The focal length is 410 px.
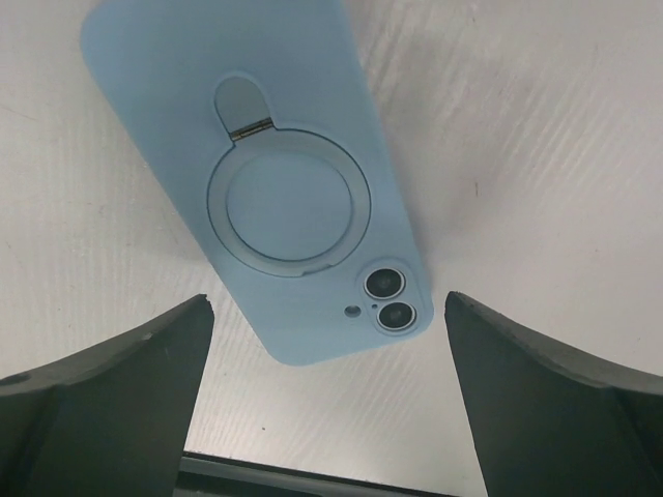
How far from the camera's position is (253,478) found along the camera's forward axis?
0.824 ft

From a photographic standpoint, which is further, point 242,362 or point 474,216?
point 242,362

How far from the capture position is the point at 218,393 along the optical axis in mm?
206

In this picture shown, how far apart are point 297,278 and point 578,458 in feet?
0.34

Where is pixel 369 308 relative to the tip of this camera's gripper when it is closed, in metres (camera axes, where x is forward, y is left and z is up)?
(0.014, -0.016, -0.004)

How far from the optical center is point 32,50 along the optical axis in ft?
0.40

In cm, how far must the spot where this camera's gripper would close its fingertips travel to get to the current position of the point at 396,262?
2.9

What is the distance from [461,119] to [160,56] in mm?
97

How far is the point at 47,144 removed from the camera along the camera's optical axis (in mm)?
136

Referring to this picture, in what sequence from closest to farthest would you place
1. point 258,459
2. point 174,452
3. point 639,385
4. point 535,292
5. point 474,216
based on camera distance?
point 639,385 → point 174,452 → point 474,216 → point 535,292 → point 258,459

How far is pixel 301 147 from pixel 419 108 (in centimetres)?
4.2

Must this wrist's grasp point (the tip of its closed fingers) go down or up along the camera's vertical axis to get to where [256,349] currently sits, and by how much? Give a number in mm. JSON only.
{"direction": "down", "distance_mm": 27}

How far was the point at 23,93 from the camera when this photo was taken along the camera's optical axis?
0.13 m

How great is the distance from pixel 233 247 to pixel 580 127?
130mm

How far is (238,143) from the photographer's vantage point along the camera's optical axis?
0.13m

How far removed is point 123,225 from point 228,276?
4.4cm

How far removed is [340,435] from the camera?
228 mm

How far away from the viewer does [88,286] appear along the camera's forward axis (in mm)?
168

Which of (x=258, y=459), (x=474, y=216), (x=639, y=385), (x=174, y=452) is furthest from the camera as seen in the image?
(x=258, y=459)

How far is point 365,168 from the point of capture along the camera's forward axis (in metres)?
0.13

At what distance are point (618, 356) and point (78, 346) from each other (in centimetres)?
26.3

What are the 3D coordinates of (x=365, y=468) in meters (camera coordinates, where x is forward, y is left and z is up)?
(0.247, -0.020, -0.132)

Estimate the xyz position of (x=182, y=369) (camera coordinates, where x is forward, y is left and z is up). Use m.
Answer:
(0.119, 0.044, -0.034)

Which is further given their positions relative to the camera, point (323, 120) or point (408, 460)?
point (408, 460)

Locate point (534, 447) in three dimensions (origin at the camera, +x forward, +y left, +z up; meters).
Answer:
(0.085, -0.043, -0.041)

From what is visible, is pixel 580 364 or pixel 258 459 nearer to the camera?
pixel 580 364

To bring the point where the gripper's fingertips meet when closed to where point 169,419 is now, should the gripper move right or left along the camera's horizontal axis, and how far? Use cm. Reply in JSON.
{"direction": "left", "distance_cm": 4.3}
